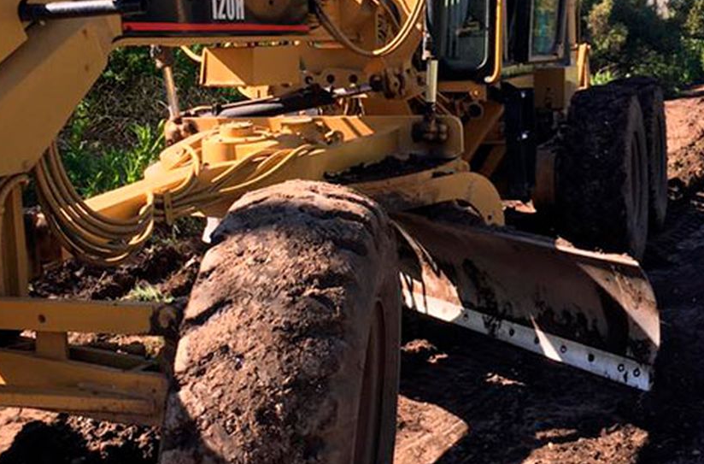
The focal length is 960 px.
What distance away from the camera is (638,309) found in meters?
4.04

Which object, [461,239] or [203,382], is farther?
[461,239]

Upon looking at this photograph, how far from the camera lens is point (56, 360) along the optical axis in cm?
290

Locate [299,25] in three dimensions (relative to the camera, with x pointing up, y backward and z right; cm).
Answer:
(93, -427, -24)

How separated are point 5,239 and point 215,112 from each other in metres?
2.53

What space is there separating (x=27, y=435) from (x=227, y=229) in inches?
66.0

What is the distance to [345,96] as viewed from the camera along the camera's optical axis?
5131mm

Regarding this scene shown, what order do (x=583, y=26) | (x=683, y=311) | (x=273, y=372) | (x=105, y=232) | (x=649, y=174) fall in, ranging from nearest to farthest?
1. (x=273, y=372)
2. (x=105, y=232)
3. (x=683, y=311)
4. (x=649, y=174)
5. (x=583, y=26)

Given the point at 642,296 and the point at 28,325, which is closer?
the point at 28,325

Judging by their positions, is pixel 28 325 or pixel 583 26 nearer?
pixel 28 325

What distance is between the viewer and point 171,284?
256 inches

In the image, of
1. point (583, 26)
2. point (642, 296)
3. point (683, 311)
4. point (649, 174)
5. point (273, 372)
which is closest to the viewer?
point (273, 372)

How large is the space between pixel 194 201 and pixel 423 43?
6.49 feet

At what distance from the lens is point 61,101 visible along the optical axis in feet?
9.47

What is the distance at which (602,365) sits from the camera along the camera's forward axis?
4.22 m

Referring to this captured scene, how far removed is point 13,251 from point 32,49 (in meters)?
0.61

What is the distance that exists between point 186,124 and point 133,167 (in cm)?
368

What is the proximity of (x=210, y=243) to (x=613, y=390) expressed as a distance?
2650mm

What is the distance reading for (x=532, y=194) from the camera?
6542mm

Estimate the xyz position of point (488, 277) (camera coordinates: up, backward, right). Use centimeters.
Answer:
(-22, -478, 67)

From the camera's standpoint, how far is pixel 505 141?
255 inches

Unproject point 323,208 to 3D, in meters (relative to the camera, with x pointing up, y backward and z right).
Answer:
(0.07, -2.86, -0.08)

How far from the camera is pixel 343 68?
4.80m
